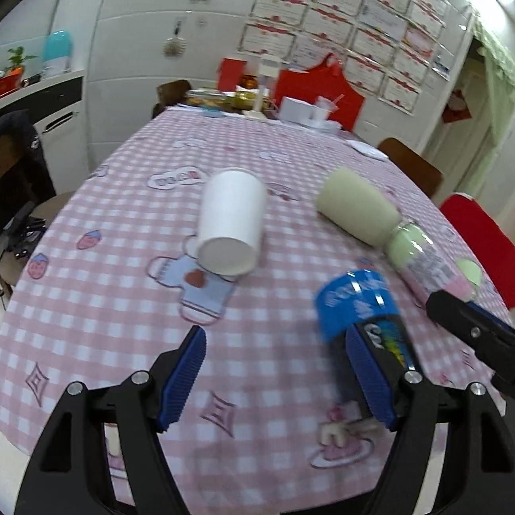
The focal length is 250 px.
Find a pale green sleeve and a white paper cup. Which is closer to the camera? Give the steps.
Pale green sleeve: pixel (356, 212), depth ≈ 29.6 cm
White paper cup: pixel (231, 227), depth ≈ 19.3 cm
Depths: 19.3 < 29.6
Closer to the camera: white paper cup
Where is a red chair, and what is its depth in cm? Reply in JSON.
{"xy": [483, 246], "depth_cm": 59.7}
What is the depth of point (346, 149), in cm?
70.7
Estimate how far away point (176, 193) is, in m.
0.293
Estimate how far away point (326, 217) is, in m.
0.350
